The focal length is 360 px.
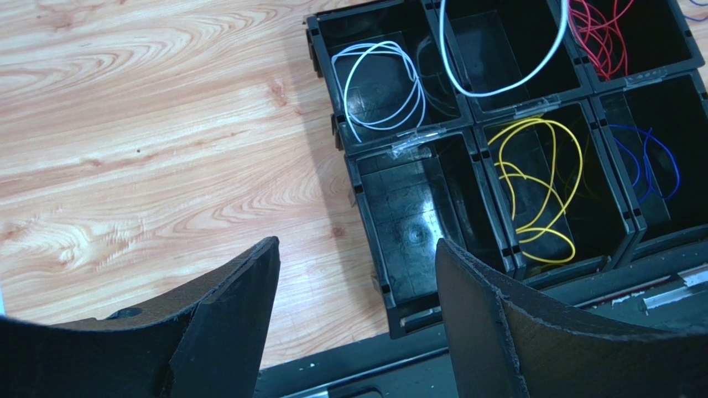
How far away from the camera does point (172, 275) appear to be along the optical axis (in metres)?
0.373

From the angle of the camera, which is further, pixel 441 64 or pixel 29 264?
pixel 29 264

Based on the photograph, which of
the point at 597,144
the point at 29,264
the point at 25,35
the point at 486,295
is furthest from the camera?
the point at 25,35

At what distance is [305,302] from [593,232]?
12.18 inches

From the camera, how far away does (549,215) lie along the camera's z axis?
0.401 meters

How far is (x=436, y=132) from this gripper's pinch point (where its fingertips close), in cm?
20.0

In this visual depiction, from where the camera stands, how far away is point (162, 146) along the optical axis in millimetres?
389

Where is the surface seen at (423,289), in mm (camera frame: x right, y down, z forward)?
(69, 94, 386)

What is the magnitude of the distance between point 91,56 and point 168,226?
0.702ft

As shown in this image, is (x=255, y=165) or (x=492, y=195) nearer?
(x=492, y=195)

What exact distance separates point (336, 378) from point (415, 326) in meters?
0.109

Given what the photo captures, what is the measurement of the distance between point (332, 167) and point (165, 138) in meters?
0.186

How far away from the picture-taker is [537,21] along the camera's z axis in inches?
14.47

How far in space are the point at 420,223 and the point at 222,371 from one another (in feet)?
1.058

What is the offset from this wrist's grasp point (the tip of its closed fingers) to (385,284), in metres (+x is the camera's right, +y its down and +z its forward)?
(0.023, 0.051, 0.157)

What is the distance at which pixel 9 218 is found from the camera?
1.217 feet

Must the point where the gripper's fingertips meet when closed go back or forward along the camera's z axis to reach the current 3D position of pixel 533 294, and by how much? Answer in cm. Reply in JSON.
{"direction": "back", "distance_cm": 6.1}

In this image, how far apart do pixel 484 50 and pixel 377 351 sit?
14.36 inches

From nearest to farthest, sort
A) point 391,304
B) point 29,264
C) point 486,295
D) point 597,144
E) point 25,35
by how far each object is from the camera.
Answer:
point 486,295, point 391,304, point 597,144, point 29,264, point 25,35

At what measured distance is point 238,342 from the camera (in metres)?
0.098

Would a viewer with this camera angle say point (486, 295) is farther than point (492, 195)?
No

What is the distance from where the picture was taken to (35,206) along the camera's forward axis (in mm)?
374

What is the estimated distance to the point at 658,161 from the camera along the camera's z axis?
1.329 feet

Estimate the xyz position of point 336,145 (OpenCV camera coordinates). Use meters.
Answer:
(-0.023, -0.057, 0.361)

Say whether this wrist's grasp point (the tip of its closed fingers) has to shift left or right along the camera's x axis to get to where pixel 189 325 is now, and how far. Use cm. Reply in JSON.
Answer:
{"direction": "left", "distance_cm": 3.2}

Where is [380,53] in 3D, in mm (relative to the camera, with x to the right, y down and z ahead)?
(25, -172, 414)

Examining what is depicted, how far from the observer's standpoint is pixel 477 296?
0.096 m
